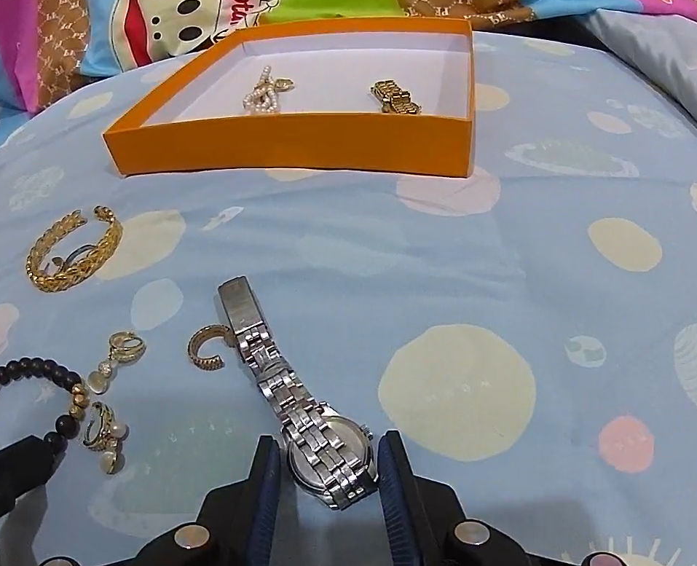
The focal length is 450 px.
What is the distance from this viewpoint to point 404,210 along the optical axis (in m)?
0.194

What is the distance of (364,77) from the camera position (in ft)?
1.020

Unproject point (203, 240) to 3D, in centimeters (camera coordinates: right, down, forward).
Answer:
(-6.5, -2.0, 19.6)

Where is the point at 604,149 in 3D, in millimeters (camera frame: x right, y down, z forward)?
(147, -81, 223)

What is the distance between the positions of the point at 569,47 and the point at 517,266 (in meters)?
0.338

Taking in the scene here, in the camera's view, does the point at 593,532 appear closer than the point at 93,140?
Yes

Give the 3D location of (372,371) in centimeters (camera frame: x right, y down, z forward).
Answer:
(0.8, 2.8, 14.0)

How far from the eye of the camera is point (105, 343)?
0.531 ft

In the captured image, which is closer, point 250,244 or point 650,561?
point 650,561

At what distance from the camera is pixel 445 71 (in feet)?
1.022

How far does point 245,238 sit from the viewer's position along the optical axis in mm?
193

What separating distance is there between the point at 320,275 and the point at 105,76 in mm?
497

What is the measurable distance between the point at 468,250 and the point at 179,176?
165 mm

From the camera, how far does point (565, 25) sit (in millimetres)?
397

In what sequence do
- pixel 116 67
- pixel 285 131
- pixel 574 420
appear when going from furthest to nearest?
pixel 116 67 > pixel 285 131 > pixel 574 420

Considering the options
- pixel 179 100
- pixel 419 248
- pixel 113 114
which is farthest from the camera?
pixel 113 114

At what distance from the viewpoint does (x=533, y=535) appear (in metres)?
0.099

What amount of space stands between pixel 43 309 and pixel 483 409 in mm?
197

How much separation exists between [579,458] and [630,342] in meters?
0.050

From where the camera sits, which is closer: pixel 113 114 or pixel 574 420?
pixel 574 420

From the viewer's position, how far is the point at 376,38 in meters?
0.352

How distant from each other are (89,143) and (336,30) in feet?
0.748

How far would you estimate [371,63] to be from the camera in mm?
331
